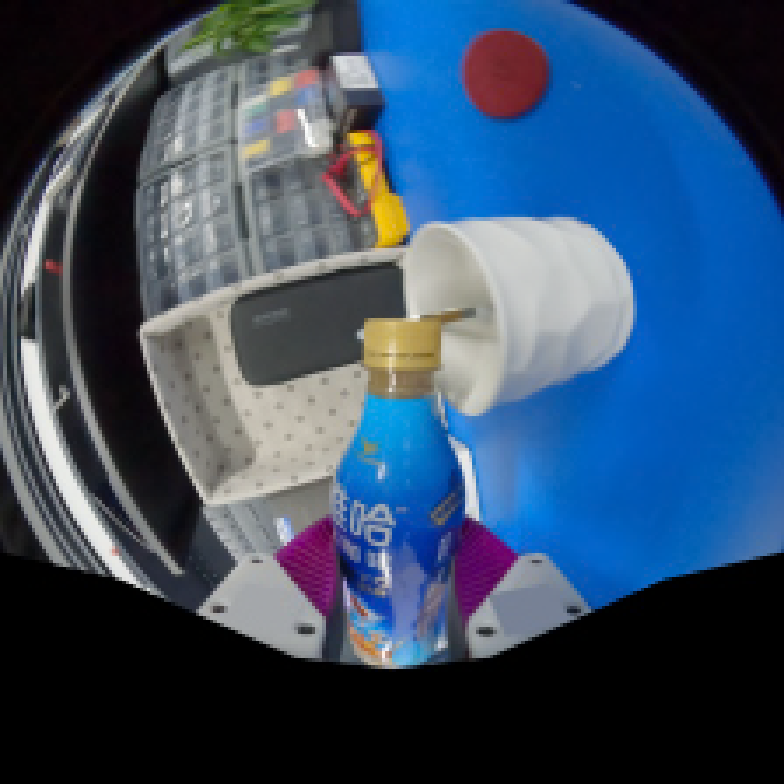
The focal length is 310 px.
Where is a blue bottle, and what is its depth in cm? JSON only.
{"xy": [397, 491], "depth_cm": 9.0}
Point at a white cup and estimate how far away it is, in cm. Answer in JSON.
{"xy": [537, 295], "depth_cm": 8.7}
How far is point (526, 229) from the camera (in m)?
0.097
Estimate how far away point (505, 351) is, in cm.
8.9
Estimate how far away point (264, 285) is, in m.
0.303
